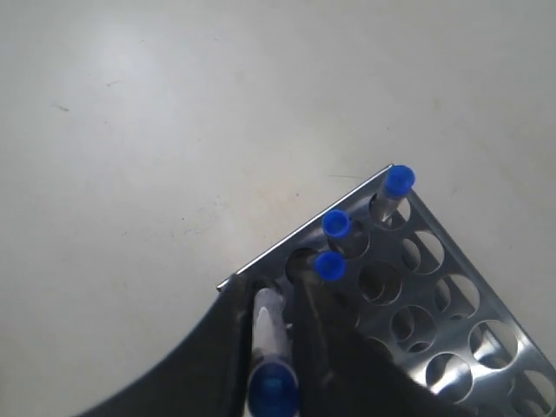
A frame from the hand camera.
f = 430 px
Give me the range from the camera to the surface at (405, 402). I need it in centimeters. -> Approx. 6.2 cm.
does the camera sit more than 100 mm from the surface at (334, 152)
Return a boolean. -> True
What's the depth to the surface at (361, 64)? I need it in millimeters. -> Approx. 322 mm.
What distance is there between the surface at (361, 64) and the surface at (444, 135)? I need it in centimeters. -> Approx. 7.9 cm.
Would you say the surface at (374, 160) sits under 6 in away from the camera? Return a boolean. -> False
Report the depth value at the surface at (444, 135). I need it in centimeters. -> Approx. 30.7 cm.
